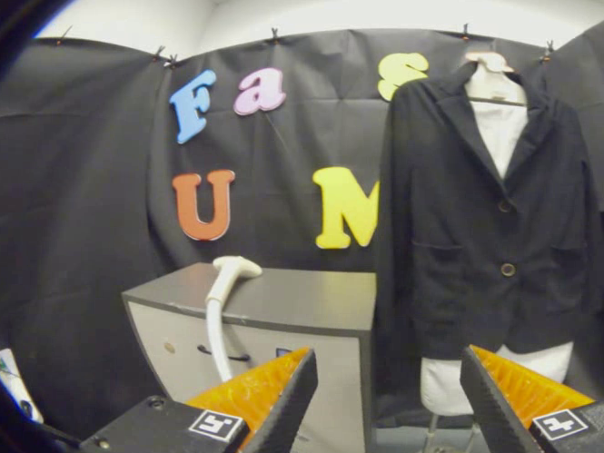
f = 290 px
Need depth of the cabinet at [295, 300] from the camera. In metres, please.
~0.545 m
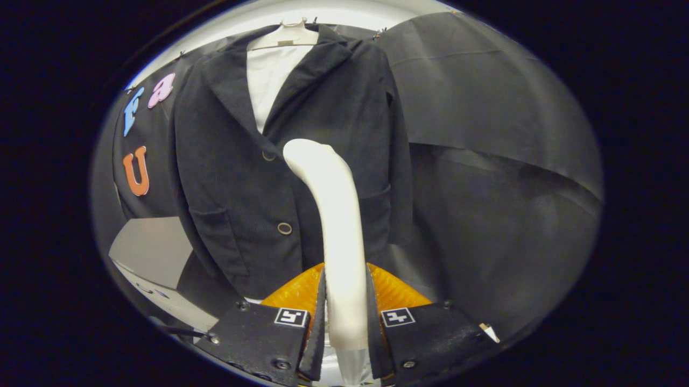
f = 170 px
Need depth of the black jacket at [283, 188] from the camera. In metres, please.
~0.238 m
